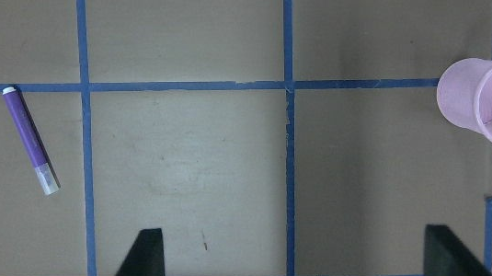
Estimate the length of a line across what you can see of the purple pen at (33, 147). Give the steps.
Physical size: about 13.6 cm
Edge pixels: (8, 86), (53, 192)
Size in pixels = sqrt((53 - 8)^2 + (192 - 86)^2) = 115 px
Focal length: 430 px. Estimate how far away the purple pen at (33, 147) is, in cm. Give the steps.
Depth = focal length * physical size / size in pixels = 430 * 13.6 / 115 = 50.9 cm
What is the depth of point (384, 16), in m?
0.499
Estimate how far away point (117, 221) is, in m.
0.515
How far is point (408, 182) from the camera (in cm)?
51.4
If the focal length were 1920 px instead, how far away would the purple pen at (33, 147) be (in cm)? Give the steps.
Depth = focal length * physical size / size in pixels = 1920 * 13.6 / 115 = 227.1 cm
